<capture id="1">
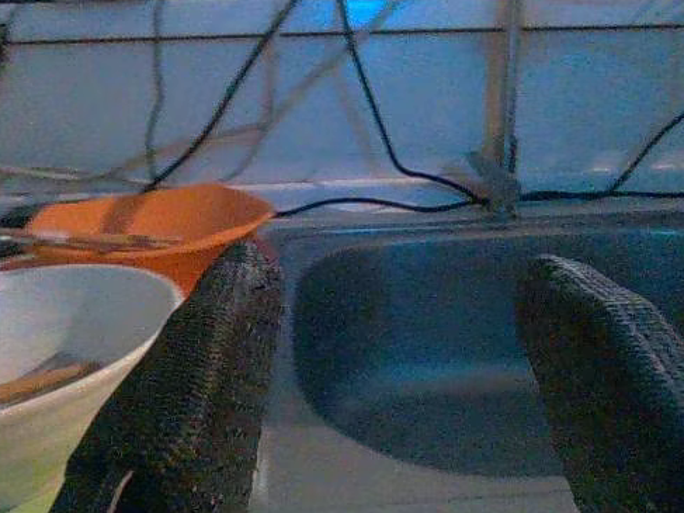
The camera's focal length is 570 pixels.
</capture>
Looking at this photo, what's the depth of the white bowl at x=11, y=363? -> 0.290 m or so.
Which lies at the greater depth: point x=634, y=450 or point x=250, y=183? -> Point x=250, y=183, I'd say.
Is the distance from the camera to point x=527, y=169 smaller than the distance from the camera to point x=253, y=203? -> No
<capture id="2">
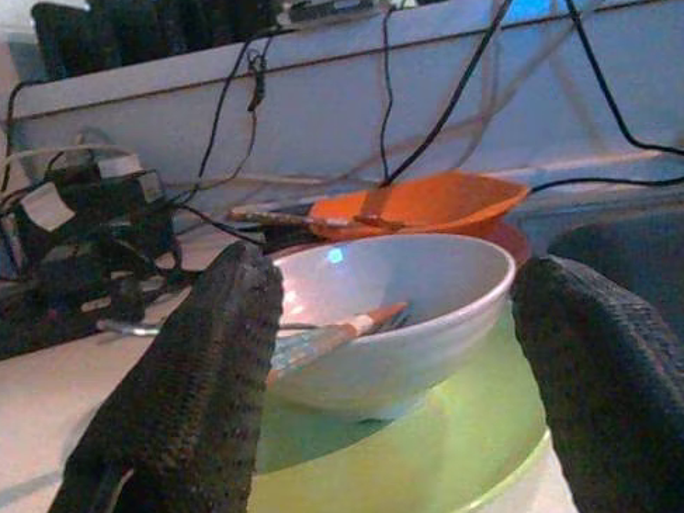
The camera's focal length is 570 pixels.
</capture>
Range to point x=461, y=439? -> Somewhere near 0.258 m.
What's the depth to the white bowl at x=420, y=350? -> Somewhere near 0.235 m.
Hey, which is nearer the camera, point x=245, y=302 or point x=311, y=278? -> Point x=245, y=302, it seems.
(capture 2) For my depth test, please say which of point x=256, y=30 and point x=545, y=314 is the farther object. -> The farther one is point x=256, y=30.
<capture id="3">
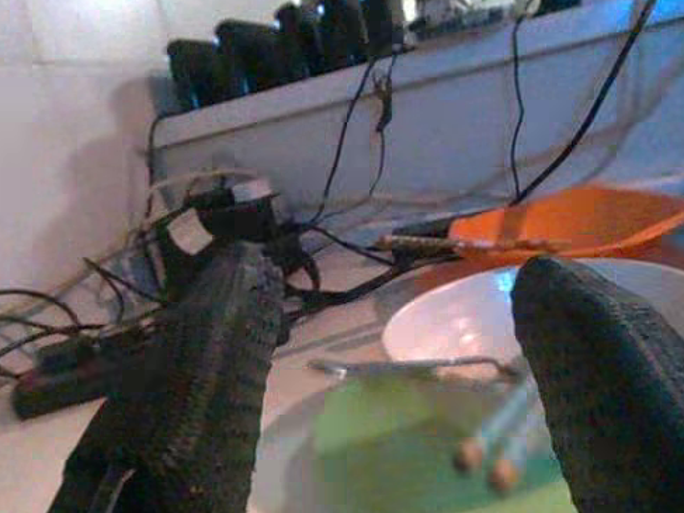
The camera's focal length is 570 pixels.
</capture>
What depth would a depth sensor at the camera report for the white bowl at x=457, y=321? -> Maybe 0.342 m.
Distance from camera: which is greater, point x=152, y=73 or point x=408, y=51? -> It would be point x=152, y=73.
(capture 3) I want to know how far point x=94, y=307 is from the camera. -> The depth is 0.708 m.
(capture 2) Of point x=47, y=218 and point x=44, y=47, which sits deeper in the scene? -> I'd go with point x=44, y=47.
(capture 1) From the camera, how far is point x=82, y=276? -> That's 0.317 m.
